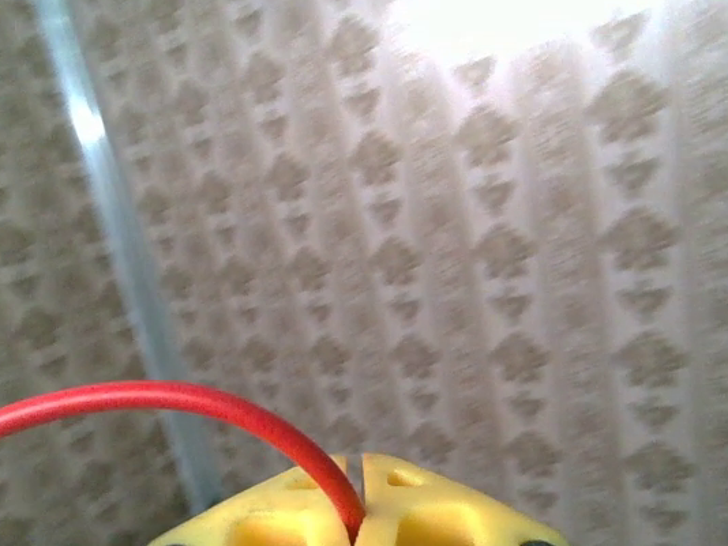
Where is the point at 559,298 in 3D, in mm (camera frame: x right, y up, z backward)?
(222, -30, -612)

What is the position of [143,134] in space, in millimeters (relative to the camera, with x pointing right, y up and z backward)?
(-353, 223, -841)

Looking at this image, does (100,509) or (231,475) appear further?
(231,475)

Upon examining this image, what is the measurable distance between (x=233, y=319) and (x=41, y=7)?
0.578 metres

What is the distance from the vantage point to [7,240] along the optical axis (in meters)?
0.761

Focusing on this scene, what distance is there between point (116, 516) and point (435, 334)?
2.092 feet

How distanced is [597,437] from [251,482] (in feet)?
2.056

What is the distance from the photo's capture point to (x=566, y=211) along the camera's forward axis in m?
0.580

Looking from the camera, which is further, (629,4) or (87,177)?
(87,177)

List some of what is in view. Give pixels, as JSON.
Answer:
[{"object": "red cable", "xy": [111, 405]}]

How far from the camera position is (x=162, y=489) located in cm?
96.1

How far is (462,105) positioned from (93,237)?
25.34 inches

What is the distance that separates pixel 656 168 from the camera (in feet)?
1.735

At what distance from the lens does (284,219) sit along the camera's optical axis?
0.763 m

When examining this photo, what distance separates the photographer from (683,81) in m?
0.498

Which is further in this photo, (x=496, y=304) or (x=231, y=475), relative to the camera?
(x=231, y=475)

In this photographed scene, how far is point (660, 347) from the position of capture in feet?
1.886

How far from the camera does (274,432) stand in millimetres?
63
